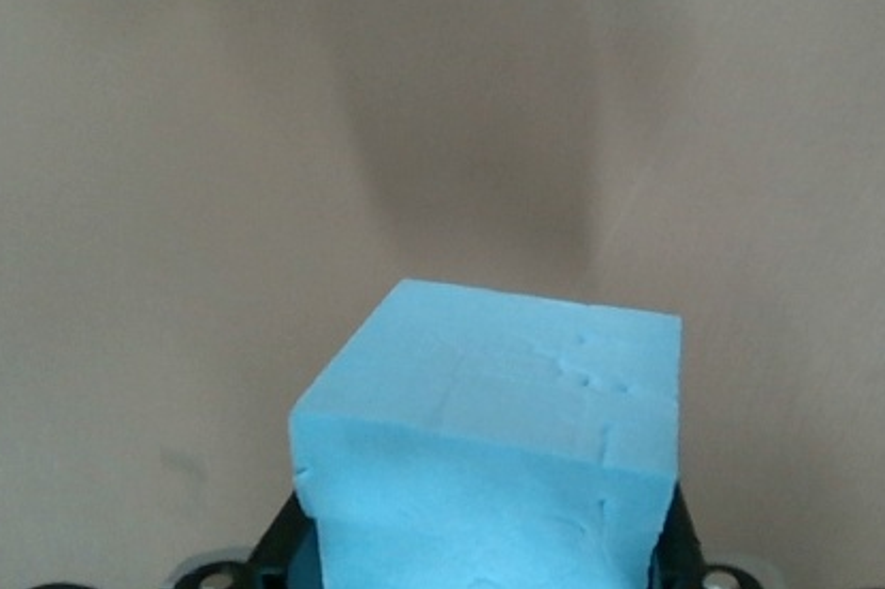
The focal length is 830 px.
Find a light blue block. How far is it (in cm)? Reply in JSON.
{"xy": [485, 440], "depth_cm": 12.3}
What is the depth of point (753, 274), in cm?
26.2
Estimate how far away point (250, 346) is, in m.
0.299
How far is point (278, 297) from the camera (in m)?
0.293
